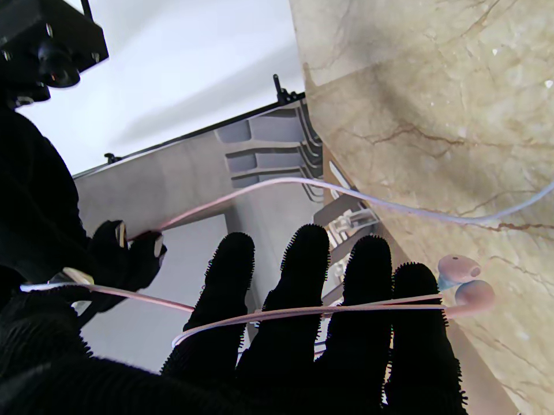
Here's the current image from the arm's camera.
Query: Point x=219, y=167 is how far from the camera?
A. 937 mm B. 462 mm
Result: A. 937 mm
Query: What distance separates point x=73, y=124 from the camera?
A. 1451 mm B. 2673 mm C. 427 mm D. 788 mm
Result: A. 1451 mm
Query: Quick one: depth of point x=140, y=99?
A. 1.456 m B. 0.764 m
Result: A. 1.456 m
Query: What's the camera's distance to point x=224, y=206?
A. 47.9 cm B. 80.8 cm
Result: B. 80.8 cm
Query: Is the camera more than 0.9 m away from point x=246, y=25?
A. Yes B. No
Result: A. Yes
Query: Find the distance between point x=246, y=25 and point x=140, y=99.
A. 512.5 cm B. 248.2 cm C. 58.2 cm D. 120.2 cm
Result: C. 58.2 cm
